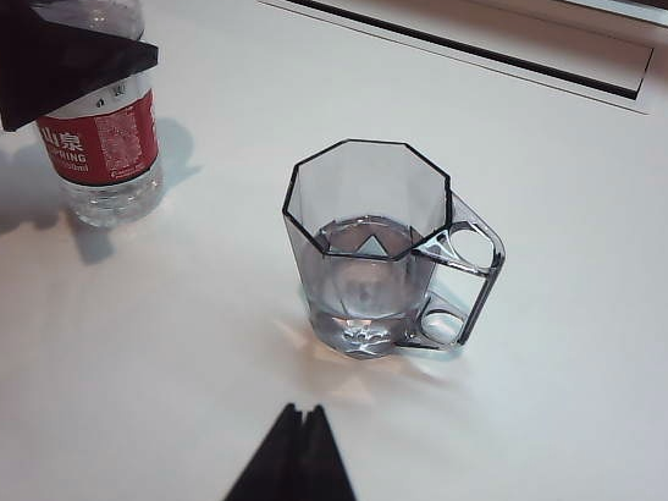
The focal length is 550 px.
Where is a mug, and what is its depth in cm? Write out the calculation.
Location: (374, 214)
Endpoints: (370, 141), (423, 347)
Apparent size = √((423 − 370)² + (347 − 141)²) = 213 px
True size ≈ 11.9 cm
Depth = focal length × true size / apparent size = 550 × 11.9 / 213 = 30.7 cm
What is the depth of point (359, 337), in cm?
29.8
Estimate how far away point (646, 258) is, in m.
0.363
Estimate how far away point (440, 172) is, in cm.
26.5
